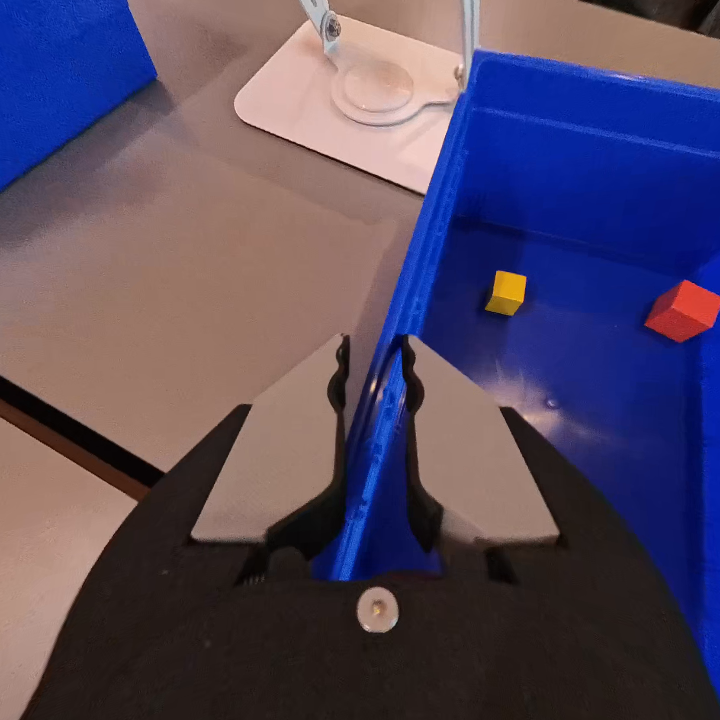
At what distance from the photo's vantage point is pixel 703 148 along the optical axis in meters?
0.187

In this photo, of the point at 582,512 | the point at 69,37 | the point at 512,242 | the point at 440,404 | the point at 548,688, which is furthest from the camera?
the point at 69,37

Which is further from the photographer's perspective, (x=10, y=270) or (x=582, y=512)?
(x=10, y=270)

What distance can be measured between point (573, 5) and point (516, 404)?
439 mm

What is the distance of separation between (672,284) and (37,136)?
50.0 cm

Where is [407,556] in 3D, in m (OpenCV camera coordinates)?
(0.028, 0.111, 0.190)

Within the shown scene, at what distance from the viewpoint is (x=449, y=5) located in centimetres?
37.2

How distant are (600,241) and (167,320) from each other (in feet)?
1.051

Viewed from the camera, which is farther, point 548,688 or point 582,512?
point 582,512

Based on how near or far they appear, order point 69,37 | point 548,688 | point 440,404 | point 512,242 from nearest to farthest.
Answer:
point 548,688 → point 440,404 → point 512,242 → point 69,37

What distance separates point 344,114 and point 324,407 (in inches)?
12.42

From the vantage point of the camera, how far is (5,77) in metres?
0.265

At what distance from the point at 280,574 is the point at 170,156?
0.360m

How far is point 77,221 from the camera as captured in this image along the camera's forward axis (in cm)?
29.1

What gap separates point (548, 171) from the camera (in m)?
0.226

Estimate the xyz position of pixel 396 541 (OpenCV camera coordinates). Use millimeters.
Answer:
(22, 104, 193)

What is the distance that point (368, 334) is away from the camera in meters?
0.244

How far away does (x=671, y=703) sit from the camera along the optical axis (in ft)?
0.132

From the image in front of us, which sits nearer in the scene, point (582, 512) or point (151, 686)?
point (151, 686)

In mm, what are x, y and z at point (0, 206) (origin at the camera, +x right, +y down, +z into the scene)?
(-286, -121, 299)

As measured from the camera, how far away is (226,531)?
64 mm

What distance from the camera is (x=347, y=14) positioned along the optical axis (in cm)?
37.2

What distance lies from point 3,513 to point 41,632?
72mm
